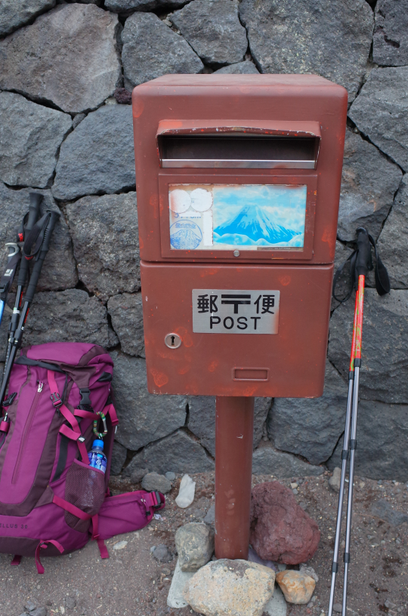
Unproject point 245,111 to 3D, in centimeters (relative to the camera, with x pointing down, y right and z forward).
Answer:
(-50, 11, 131)

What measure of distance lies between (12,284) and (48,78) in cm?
98

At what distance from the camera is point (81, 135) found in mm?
2376

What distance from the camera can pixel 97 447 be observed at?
2351 millimetres

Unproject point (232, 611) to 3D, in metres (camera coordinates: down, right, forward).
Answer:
(1.13, 0.11, 1.79)

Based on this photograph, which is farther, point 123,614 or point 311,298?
point 123,614

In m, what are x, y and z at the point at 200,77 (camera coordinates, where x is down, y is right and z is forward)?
(-0.67, -0.01, 1.51)

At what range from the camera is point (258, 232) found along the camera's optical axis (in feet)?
4.52

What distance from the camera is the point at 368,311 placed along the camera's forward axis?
2.36 m

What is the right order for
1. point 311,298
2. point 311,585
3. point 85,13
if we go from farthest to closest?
point 85,13 > point 311,585 > point 311,298

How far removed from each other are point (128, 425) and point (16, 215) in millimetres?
1199

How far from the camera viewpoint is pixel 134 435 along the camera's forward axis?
266cm

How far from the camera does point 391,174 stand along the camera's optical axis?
2251 mm

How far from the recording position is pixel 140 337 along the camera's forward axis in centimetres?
253

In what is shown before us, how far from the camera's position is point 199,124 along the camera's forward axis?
130 cm

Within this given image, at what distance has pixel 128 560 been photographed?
2.19 meters

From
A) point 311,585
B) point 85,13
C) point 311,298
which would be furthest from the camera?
point 85,13

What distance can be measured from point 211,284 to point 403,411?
1549 millimetres

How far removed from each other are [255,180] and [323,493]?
185cm

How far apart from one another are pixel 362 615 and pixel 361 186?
1.81 m

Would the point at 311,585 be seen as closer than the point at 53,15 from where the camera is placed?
Yes

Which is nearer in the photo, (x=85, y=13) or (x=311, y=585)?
(x=311, y=585)

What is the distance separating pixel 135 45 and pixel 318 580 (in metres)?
2.46
